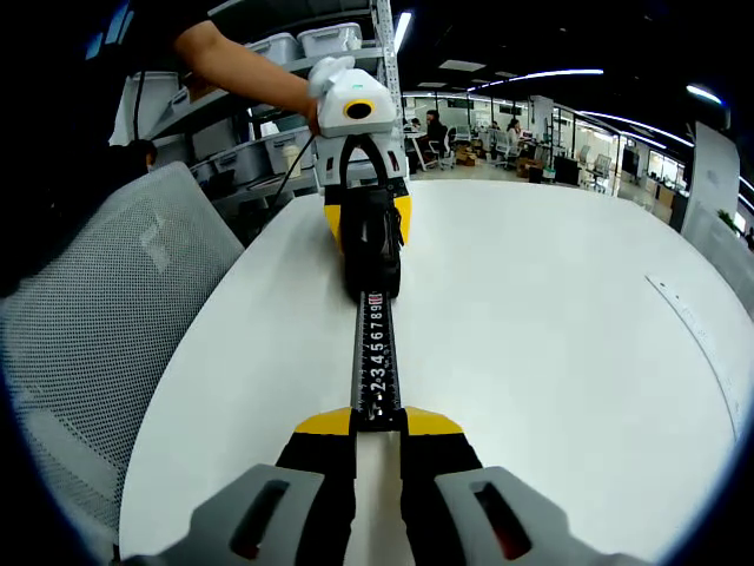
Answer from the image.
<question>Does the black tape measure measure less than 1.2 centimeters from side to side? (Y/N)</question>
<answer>N</answer>
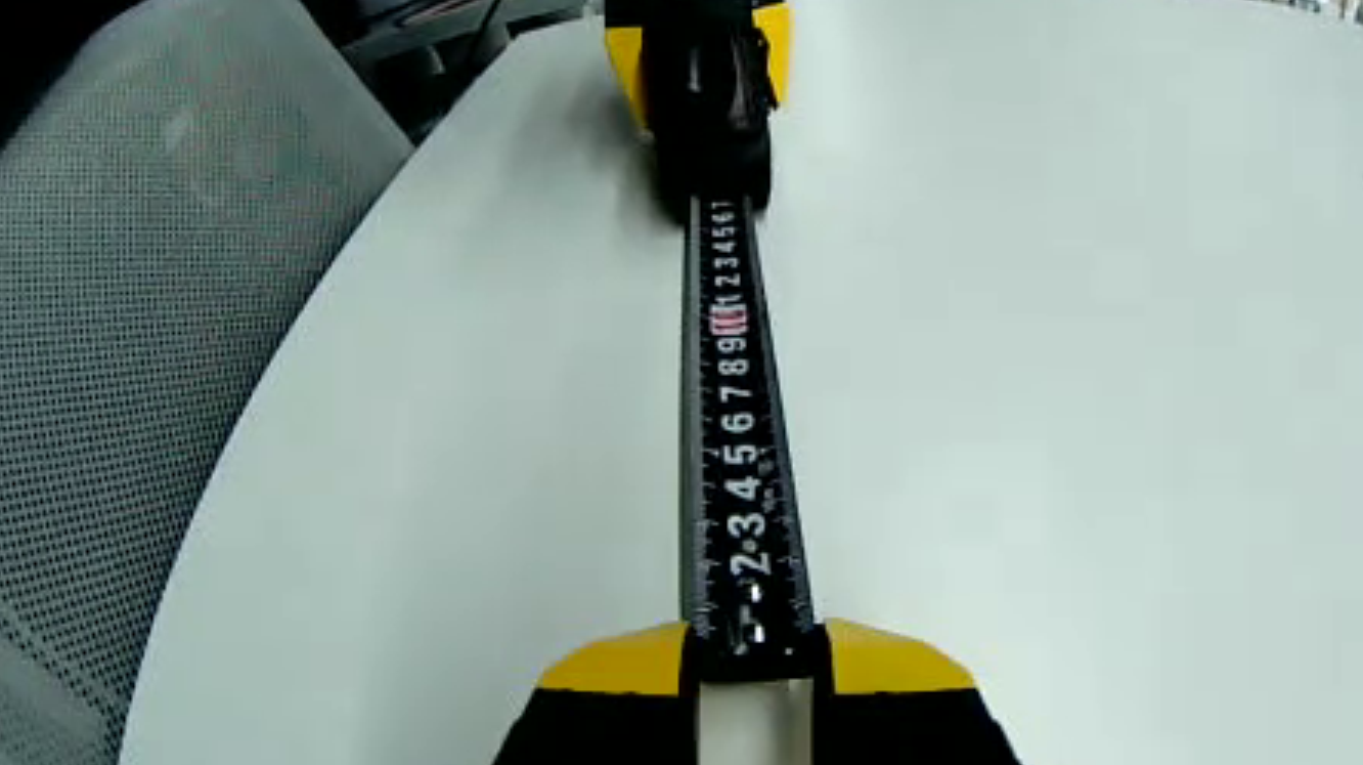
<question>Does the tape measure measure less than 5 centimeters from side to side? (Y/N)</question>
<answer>Y</answer>
